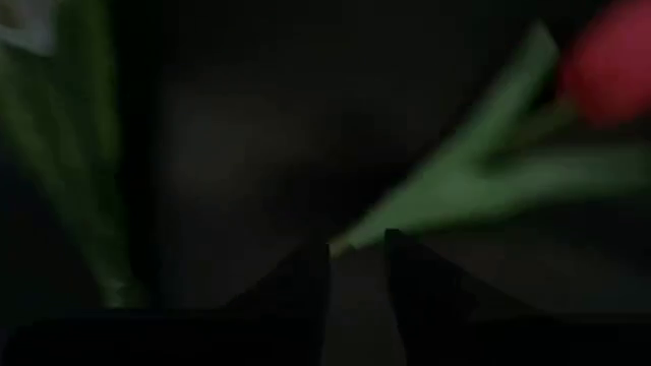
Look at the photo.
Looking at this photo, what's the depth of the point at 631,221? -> 149 millimeters.
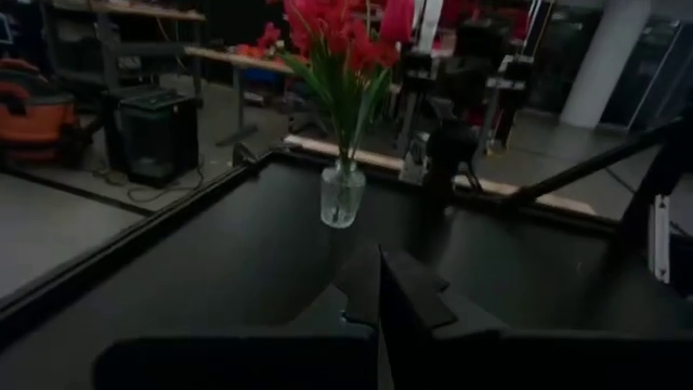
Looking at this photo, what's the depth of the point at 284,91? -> 4067 millimeters.
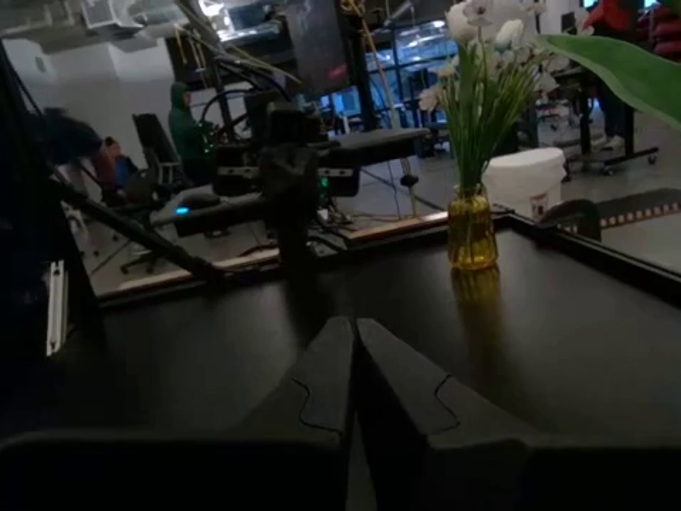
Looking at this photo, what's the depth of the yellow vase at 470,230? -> 636 millimeters.
